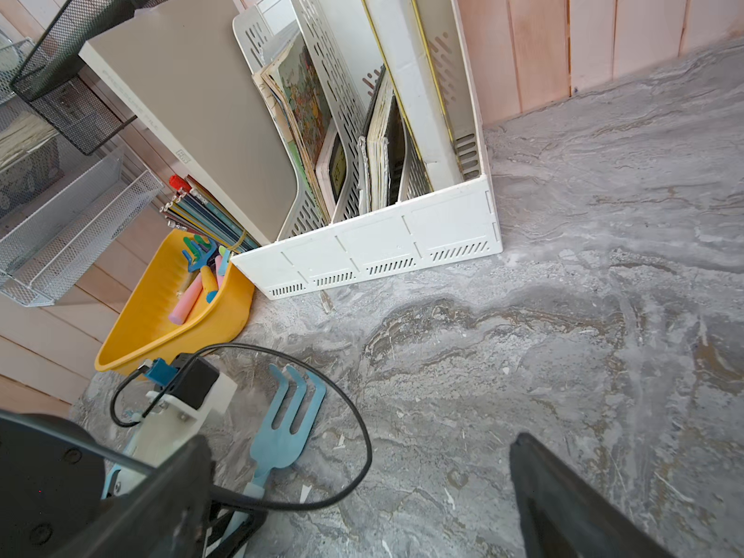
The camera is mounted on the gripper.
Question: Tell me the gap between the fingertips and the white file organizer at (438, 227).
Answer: around 0.260 meters

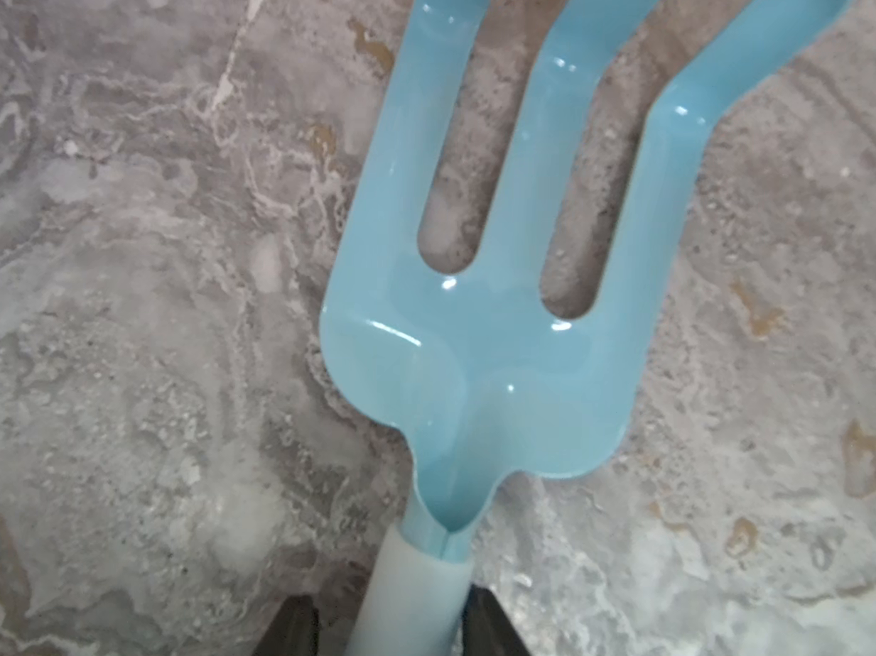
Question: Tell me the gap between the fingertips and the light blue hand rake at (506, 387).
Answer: around 0.048 meters

